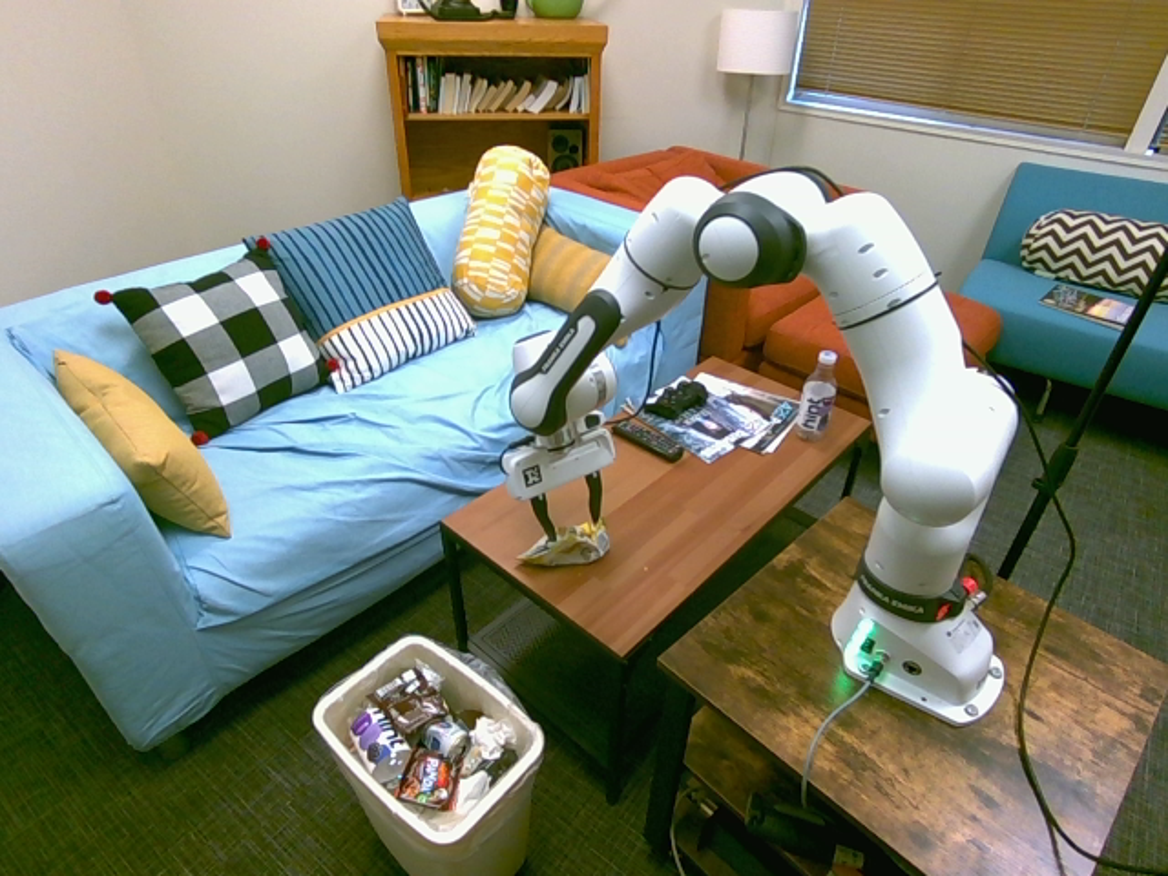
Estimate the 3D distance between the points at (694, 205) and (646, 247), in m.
0.078
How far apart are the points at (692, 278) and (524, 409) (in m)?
0.297
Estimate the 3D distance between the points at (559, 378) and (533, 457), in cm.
22.0
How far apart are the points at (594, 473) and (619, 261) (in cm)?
43.1
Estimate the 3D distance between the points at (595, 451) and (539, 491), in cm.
12.2
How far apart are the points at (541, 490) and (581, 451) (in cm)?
9.6
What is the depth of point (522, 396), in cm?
102.6
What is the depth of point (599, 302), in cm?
92.4
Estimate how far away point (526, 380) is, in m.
1.021
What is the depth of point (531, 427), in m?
1.039
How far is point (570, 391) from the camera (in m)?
1.003
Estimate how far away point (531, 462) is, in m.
1.173
